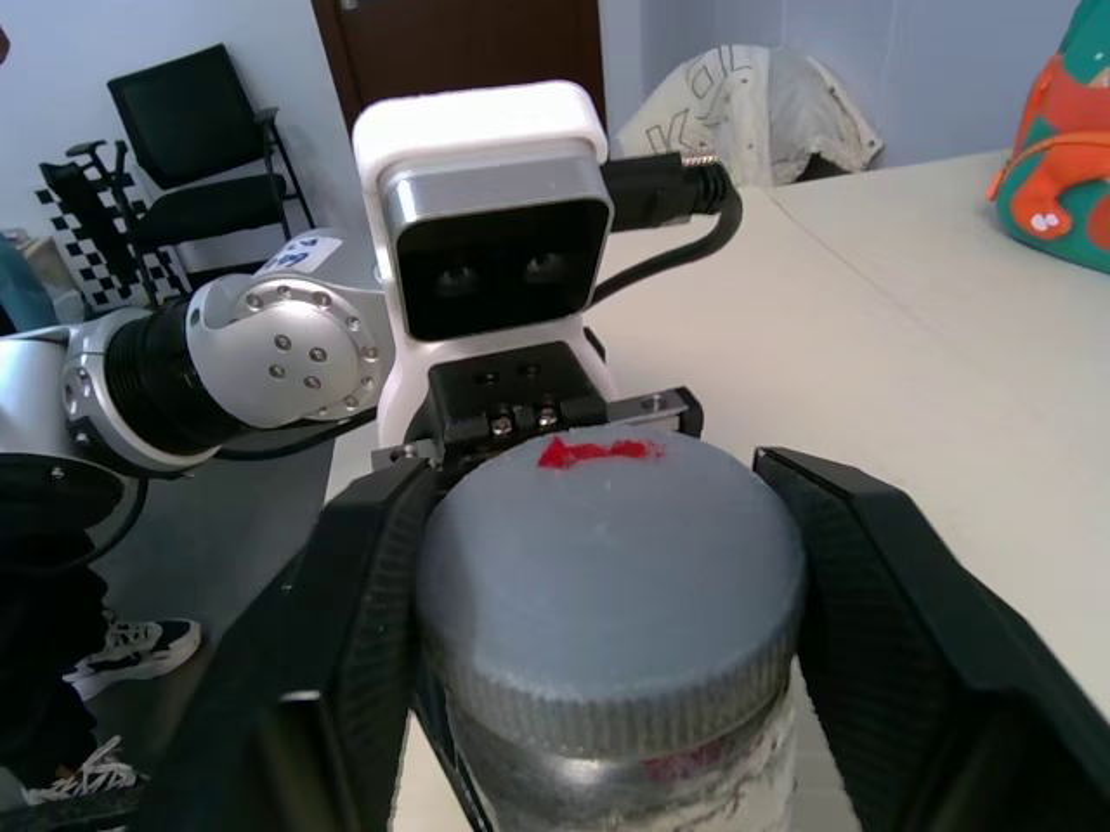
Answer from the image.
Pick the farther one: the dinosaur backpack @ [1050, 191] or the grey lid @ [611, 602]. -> The dinosaur backpack lies farther out.
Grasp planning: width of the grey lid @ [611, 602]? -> 4.4 cm, roughly.
